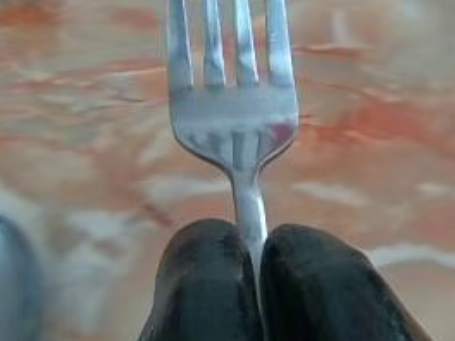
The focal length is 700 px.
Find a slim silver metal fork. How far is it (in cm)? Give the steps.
Pixel: (238, 121)
Edges: (170, 98), (293, 87)
Size in the image = sqrt((293 - 170)^2 + (98 - 87)^2) = 123 px
True size ≈ 2.3 cm
Depth = focal length * true size / size in the image = 700 * 2.3 / 123 = 13.1 cm
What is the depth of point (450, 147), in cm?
22.3
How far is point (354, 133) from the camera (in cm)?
23.1
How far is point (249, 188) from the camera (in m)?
0.12
